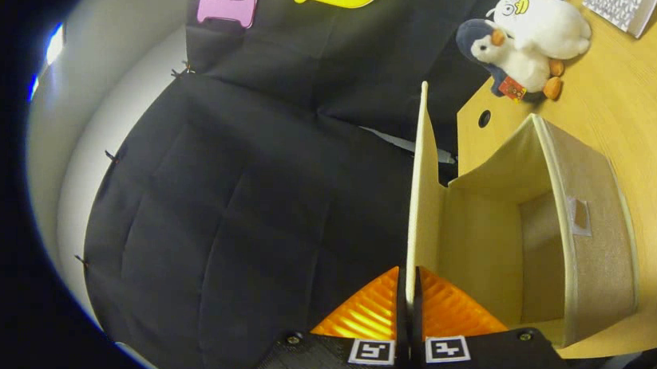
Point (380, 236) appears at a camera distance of 0.872 m.
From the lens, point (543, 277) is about 0.267 m away.
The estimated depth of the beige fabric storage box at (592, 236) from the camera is 0.127 m.
